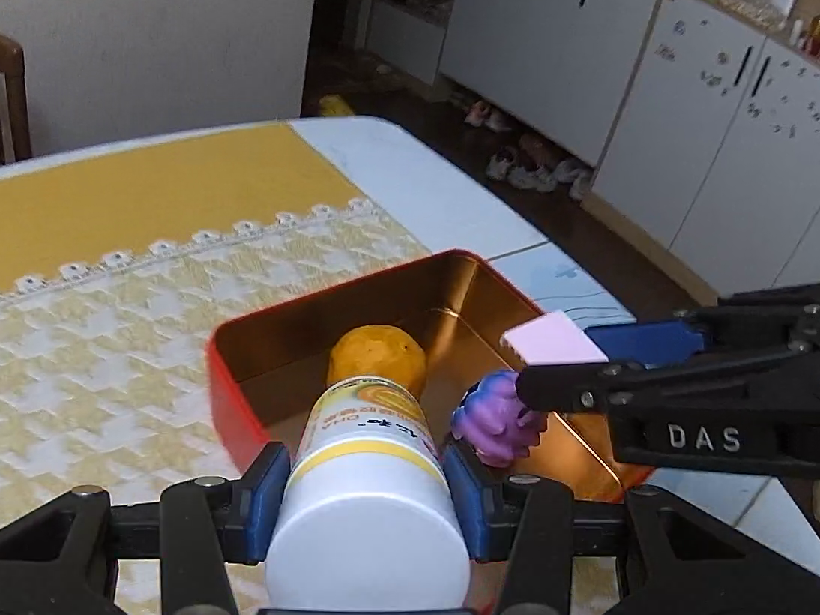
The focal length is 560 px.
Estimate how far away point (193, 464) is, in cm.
28.7
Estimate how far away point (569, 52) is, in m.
1.94
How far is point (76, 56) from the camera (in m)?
0.97
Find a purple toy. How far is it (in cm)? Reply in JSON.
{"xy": [490, 417], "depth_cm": 27.8}
